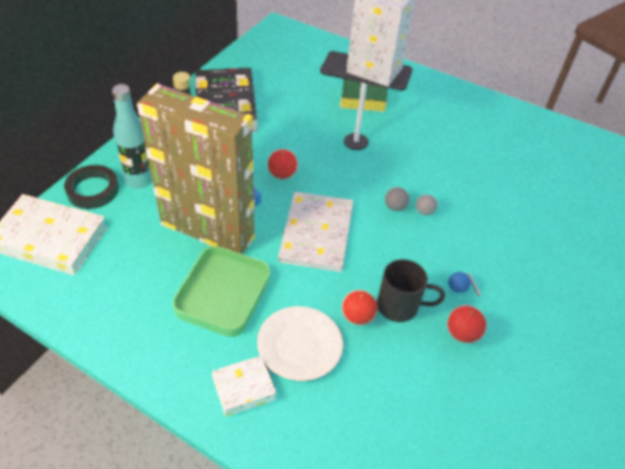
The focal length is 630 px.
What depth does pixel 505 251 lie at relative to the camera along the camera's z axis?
125.5 cm

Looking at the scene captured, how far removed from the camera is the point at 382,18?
116.4 centimetres

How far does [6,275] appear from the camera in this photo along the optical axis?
3.759ft

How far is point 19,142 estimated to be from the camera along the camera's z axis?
134.3cm

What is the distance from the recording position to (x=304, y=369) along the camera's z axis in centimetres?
104.7

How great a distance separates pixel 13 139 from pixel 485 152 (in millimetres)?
1033

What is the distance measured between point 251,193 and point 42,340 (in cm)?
44.9

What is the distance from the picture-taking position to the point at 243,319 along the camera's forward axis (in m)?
1.113

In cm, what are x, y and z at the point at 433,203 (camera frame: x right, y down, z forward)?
(23.7, -6.1, 127.6)

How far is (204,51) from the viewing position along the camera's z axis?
181.4cm

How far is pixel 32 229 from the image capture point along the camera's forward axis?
1181mm

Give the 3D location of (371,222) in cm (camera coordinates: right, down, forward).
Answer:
(11.7, -2.5, 128.6)

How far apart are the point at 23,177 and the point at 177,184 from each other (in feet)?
1.611

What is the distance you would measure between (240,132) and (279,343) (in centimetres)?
36.4

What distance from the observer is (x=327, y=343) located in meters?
1.084

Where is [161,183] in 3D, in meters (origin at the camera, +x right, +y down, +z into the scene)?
(-0.279, -0.095, 1.151)

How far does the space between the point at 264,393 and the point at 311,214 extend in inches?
15.98

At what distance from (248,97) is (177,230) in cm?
40.7
